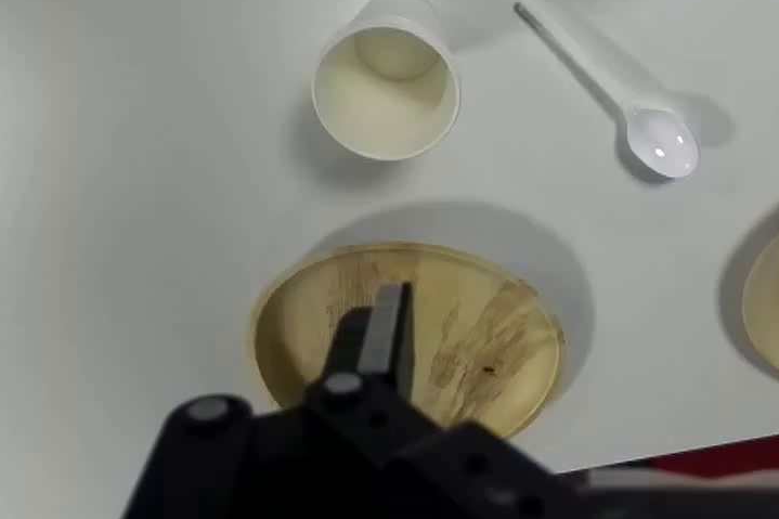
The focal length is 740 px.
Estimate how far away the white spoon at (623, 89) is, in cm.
49.4
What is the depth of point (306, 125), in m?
0.512
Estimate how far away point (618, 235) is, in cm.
56.2
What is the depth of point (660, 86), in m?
0.493
